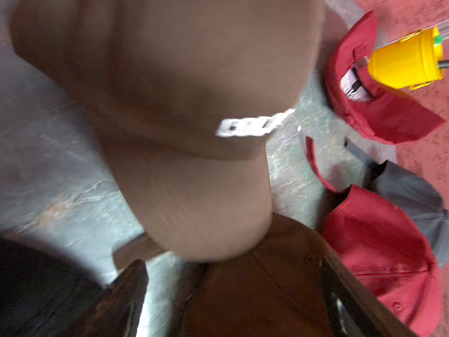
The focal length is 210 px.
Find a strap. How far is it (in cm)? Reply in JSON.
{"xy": [311, 156], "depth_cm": 30.5}
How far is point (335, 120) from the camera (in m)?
0.369
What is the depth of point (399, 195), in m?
0.383
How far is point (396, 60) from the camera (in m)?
0.423
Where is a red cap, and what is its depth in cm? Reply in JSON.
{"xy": [389, 119], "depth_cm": 34.3}
